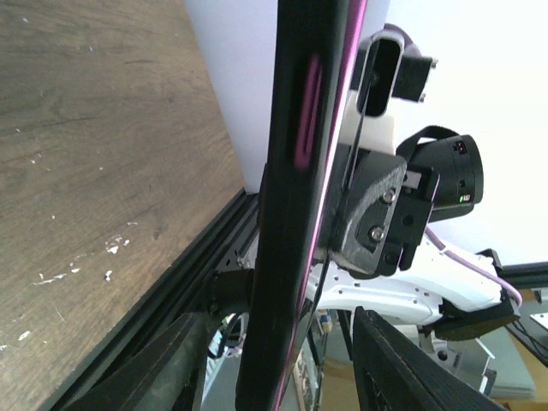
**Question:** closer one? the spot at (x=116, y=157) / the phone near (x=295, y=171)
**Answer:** phone near (x=295, y=171)

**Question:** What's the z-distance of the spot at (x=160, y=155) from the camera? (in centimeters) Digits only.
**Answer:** 45.3

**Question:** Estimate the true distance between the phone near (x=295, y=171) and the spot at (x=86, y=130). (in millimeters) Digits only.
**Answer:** 351

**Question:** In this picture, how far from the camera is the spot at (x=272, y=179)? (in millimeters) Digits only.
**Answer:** 67

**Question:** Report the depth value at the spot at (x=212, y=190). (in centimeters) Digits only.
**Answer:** 56.9

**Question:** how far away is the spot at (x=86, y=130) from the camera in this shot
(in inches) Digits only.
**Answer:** 13.5

